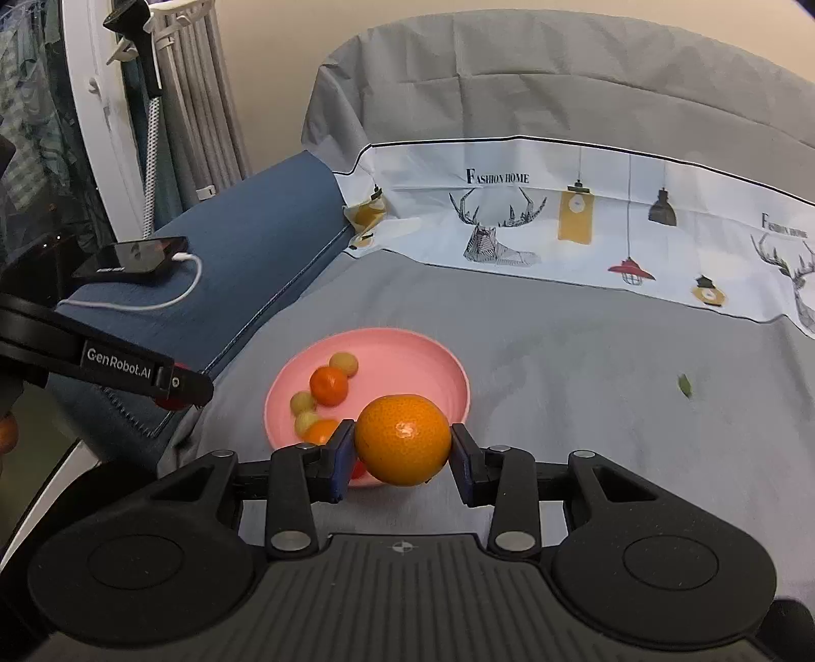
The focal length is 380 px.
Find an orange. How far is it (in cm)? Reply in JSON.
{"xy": [403, 433], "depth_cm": 12.3}
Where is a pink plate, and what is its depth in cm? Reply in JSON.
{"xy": [397, 359], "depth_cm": 42.1}
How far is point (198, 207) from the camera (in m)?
0.488
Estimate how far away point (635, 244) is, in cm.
55.6
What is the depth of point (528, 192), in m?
0.610
